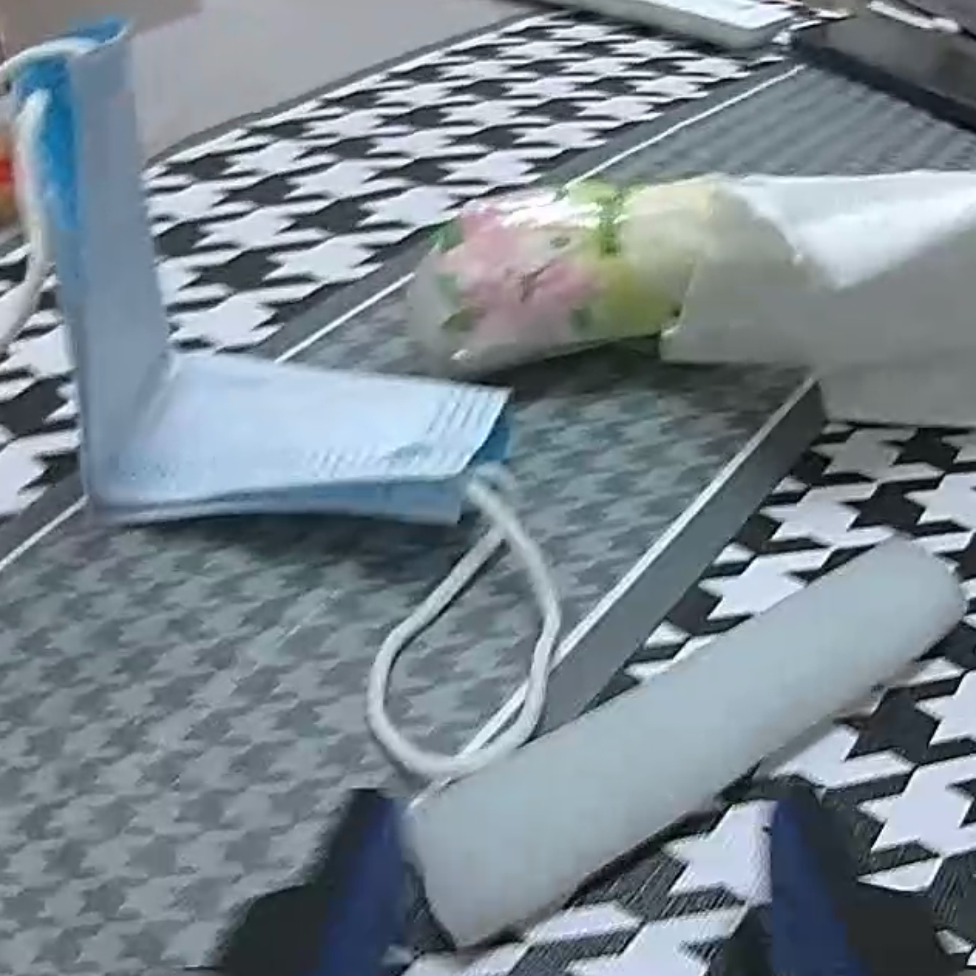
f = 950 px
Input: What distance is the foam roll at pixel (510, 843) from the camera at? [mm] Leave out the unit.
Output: 130
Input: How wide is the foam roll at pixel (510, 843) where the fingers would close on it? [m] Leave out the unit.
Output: 0.021
